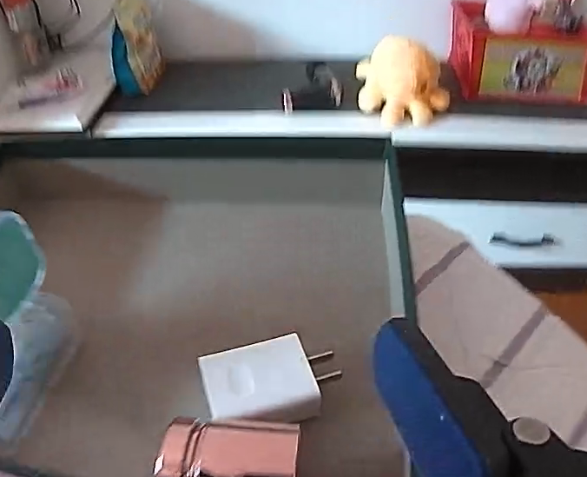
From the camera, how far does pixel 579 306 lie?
3.779ft

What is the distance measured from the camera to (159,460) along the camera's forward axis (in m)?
0.181

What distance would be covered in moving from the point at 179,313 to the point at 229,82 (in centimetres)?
97.0

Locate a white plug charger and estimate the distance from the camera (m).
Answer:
[260,385], 0.228 m

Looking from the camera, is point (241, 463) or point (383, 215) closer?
point (241, 463)

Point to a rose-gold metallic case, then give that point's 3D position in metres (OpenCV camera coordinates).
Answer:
(230,463), at (-0.020, 0.082, 0.182)

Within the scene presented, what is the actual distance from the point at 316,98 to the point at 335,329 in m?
0.822

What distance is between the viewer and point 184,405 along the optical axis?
0.803ft

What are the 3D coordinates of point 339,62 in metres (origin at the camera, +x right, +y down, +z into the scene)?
(0.117, -0.411, 1.221)

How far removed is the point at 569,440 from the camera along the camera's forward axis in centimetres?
22.2

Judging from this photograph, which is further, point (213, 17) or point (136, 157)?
point (213, 17)

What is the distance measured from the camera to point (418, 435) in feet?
0.308

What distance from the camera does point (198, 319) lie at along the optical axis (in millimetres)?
285

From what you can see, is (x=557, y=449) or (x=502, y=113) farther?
(x=502, y=113)

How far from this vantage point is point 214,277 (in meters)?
0.309

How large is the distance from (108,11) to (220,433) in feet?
4.052

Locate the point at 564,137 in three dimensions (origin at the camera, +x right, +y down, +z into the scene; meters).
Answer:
(0.557, -0.184, 0.971)

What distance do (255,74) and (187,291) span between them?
985 millimetres

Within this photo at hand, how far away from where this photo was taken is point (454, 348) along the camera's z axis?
26.9 cm
